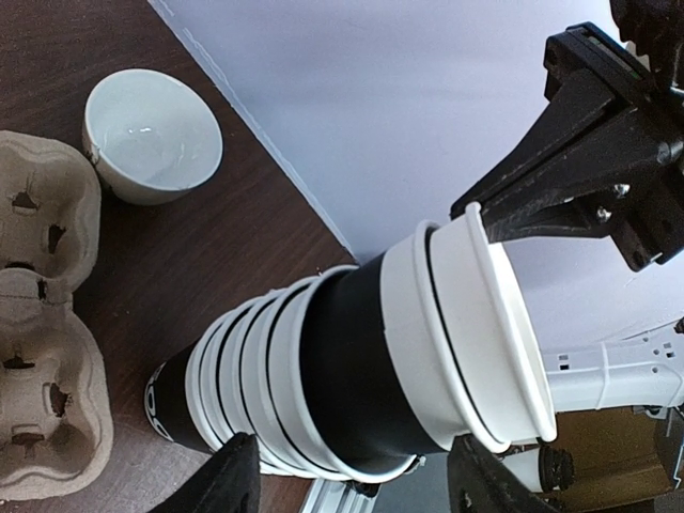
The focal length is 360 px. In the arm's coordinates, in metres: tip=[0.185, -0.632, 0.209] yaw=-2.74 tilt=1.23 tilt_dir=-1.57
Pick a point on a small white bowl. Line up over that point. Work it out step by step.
Small white bowl: at (153, 141)
Spot straight below the gripper: (278, 457)
Gap right in the image ≈ -0.085 m
Gap up in the image ≈ 0.230 m
Image right, in the arm's axes = (cos(yaw), sin(yaw)) = (cos(-2.74), sin(-2.74)) = (-0.920, -0.391)
Image up, in the arm's axes = (-sin(yaw), cos(yaw)) = (0.391, -0.920)
Move = gap right × image right + gap up × image up = -0.085 × (-0.920, -0.391) + 0.230 × (0.391, -0.920) = (0.168, -0.178) m
Target = tip + move = (0.185, -0.632) + (0.168, -0.178) = (0.353, -0.810) m
Distance to move = √(0.168² + (-0.178)²) = 0.245 m
Lined up before the move (within 0.02 m)? 0.245 ≥ 0.02, so no
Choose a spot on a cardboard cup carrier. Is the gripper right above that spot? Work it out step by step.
Cardboard cup carrier: at (56, 417)
Spot straight below the gripper: (278, 457)
Gap right in the image ≈ -0.068 m
Gap up in the image ≈ 0.004 m
Image right, in the arm's axes = (cos(yaw), sin(yaw)) = (cos(-2.74), sin(-2.74)) = (-0.920, -0.391)
Image up, in the arm's axes = (-sin(yaw), cos(yaw)) = (0.391, -0.920)
Move = gap right × image right + gap up × image up = -0.068 × (-0.920, -0.391) + 0.004 × (0.391, -0.920) = (0.064, 0.023) m
Target = tip + move = (0.185, -0.632) + (0.064, 0.023) = (0.249, -0.609) m
Distance to move = √(0.064² + 0.023²) = 0.068 m
Lined up (within 0.02 m)? 0.068 ≥ 0.02, so no
